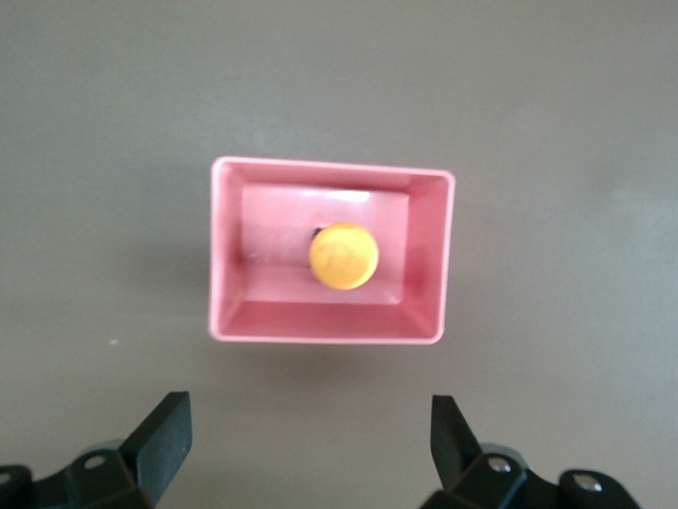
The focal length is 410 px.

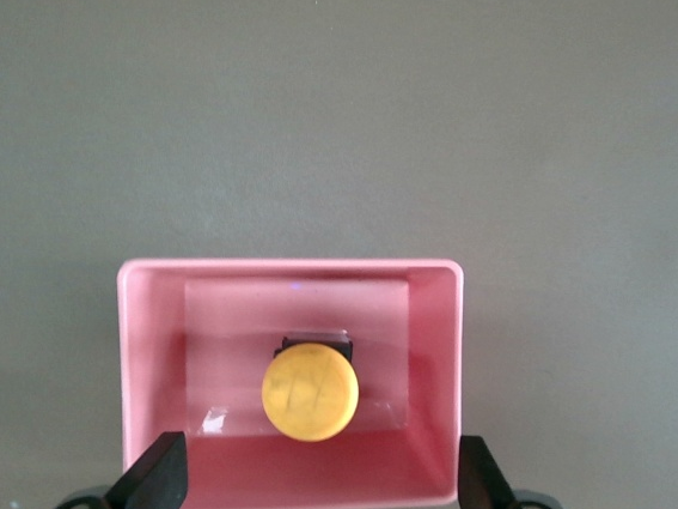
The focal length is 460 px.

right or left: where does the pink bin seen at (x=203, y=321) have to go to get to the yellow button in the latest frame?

right

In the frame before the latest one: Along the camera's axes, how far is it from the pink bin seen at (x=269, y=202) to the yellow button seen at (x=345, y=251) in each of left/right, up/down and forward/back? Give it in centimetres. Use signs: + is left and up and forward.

[-5.6, -3.8, -7.3]

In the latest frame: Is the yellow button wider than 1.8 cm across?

yes

